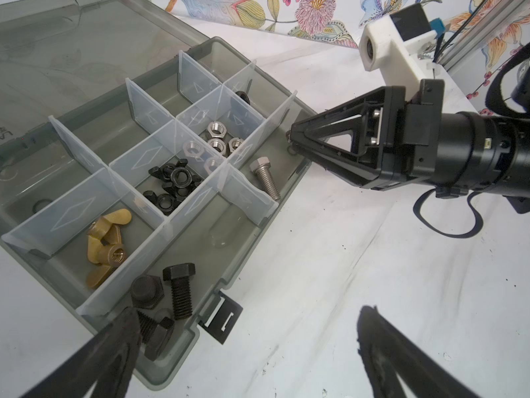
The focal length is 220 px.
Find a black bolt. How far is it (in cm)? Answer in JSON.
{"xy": [178, 272], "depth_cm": 18.5}
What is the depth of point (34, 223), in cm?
15.0
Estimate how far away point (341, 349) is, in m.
0.221
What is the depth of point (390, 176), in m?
0.170
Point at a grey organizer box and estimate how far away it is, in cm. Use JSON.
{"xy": [72, 166], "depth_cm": 22.1}
